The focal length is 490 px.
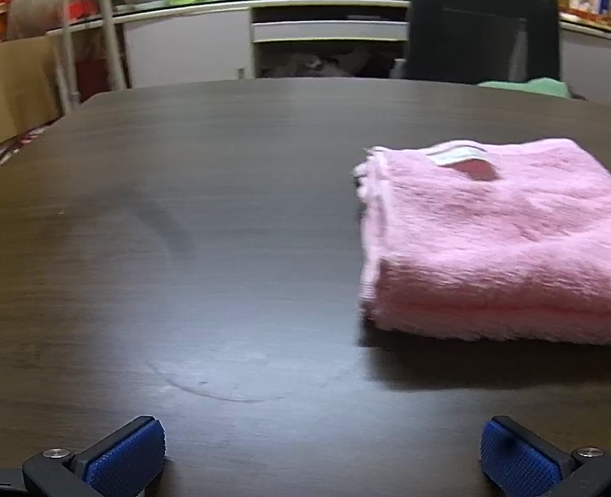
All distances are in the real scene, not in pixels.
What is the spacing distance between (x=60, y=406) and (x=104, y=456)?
7.8 centimetres

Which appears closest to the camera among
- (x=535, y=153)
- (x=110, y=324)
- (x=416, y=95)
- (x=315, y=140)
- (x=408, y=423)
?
(x=408, y=423)

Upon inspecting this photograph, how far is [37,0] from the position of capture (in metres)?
1.484

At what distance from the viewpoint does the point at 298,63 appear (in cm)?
162.8

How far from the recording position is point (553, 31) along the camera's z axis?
1.200 m

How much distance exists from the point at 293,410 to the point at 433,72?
1.325 m

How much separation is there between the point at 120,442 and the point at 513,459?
0.102m

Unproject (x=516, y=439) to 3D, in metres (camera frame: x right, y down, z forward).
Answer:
(0.055, 0.049, 0.112)

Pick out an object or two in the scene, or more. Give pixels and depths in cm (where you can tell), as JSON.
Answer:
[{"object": "dark wooden table", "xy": [116, 257], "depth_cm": 25.3}, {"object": "pink towel", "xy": [517, 237]}]

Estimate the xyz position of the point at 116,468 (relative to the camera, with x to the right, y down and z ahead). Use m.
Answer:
(-0.047, 0.052, 0.105)

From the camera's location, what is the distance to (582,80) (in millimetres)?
1470

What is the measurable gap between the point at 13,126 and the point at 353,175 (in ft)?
4.982

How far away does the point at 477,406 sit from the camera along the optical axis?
0.528 ft

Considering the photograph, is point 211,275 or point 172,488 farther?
point 211,275

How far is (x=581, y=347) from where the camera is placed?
18.4 cm

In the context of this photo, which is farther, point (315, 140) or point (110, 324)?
point (315, 140)

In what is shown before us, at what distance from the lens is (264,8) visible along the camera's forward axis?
1488mm

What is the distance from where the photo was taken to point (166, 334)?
199 millimetres
